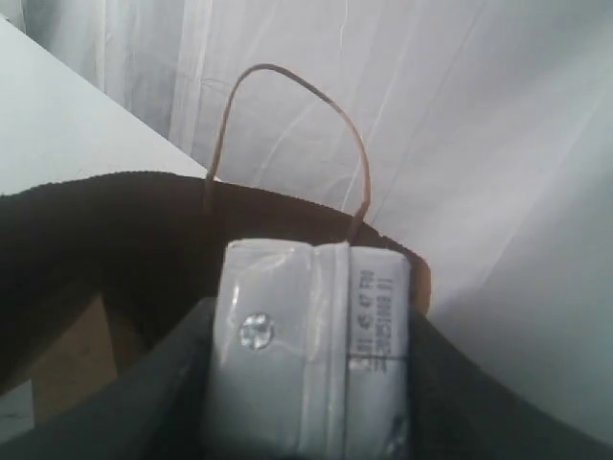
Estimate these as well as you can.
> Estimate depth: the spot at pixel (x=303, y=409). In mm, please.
The range from the camera to the spot at pixel (x=303, y=409) is 79 mm.
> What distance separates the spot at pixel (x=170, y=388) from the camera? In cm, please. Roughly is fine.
The spot at pixel (x=170, y=388) lies at roughly 8 cm from the camera.
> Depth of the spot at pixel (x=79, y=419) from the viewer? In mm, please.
Along the camera's viewing axis, the spot at pixel (x=79, y=419) is 67 mm out.
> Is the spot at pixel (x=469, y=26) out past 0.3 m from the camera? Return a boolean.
True
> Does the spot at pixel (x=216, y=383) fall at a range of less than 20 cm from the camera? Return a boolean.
True
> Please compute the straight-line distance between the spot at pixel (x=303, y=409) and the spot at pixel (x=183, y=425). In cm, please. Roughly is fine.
The Euclidean distance from the spot at pixel (x=303, y=409) to the spot at pixel (x=183, y=425) measures 2 cm.
